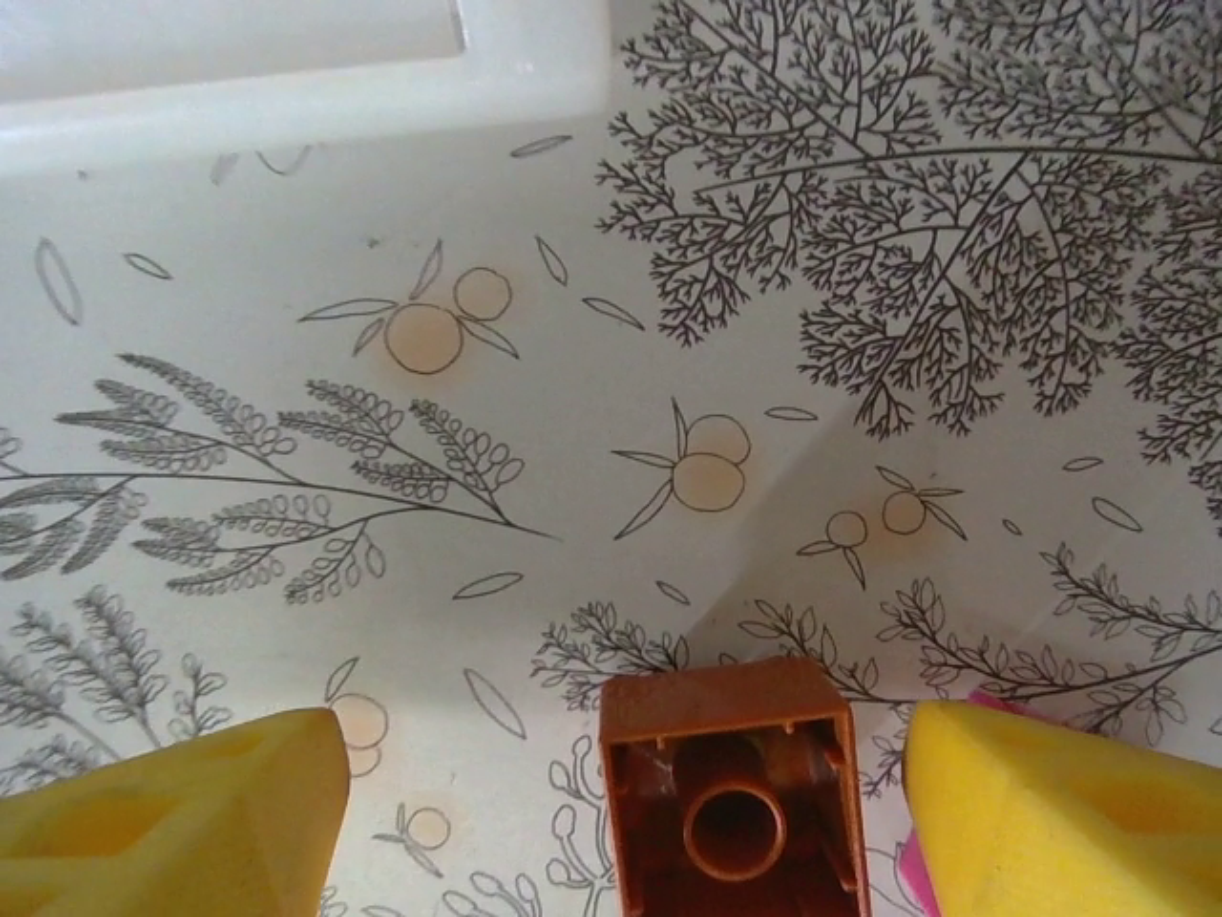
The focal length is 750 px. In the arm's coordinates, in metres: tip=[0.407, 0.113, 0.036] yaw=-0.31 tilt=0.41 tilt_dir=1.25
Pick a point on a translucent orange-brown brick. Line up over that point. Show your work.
Translucent orange-brown brick: pixel (730, 812)
Where the gripper would land: (625, 737)
Gap right in the picture ≈ 0.014 m
Gap up in the picture ≈ -0.012 m
Picture right, in the arm's axes = (cos(yaw), sin(yaw)) = (cos(-0.31), sin(-0.31)) = (0.952, -0.305)
Picture up, in the arm's axes = (-sin(yaw), cos(yaw)) = (0.305, 0.952)
Move = gap right · picture right + gap up · picture up = 0.014 · (0.952, -0.305) + (-0.012) · (0.305, 0.952) = (0.010, -0.016) m
Target = tip + move = (0.407, 0.113) + (0.010, -0.016) = (0.417, 0.097) m
Distance to move = √(0.010² + (-0.016)²) = 0.019 m
Lined up already (within 0.02 m)? 0.019 < 0.02, so yes
